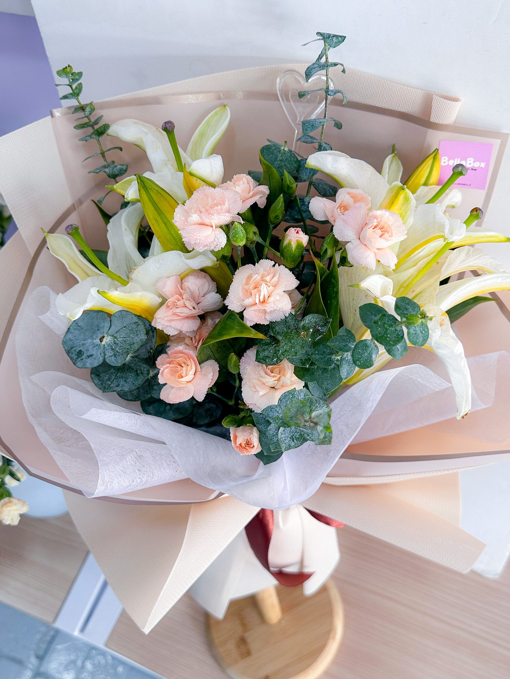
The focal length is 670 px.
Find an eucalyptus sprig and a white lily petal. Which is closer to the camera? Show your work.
Eucalyptus sprig: at (92, 125), depth: about 58.0 cm
White lily petal: at (450, 358), depth: about 46.8 cm
Comparison: 46.8 < 58.0
Closer to the camera: white lily petal
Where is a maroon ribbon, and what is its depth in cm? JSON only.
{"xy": [263, 541], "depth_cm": 71.0}
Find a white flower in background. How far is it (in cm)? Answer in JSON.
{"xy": [166, 156], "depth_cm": 56.4}
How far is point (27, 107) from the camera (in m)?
0.935
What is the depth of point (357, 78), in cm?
57.4
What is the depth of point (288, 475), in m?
0.535
